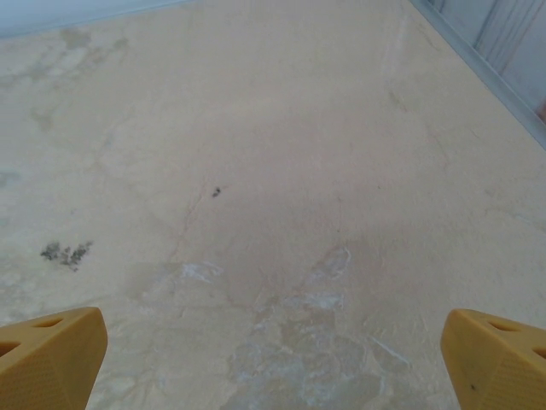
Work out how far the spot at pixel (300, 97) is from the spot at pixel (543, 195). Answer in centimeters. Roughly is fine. About 18 centimeters.
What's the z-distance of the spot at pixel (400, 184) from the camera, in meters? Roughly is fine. About 0.22 meters.
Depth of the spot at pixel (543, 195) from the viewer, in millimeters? About 206 millimeters.
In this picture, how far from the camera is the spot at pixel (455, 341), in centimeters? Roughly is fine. About 9 centimeters.
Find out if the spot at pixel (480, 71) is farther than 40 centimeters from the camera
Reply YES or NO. NO.
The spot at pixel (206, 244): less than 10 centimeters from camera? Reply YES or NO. NO.
